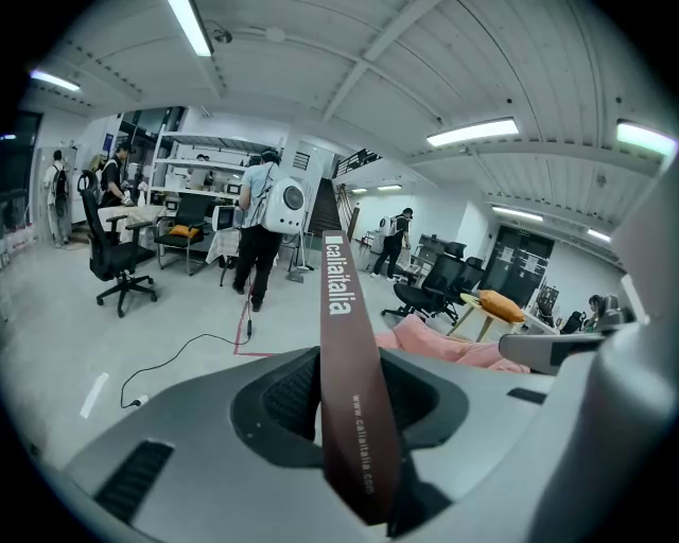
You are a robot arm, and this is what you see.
Looking through the camera, the spot at <398, 345> is about 83 centimetres away.
The camera sees the spot at <263, 133> at a depth of 365 centimetres.
In camera coordinates, the spot at <193, 272> has a depth of 160 centimetres.
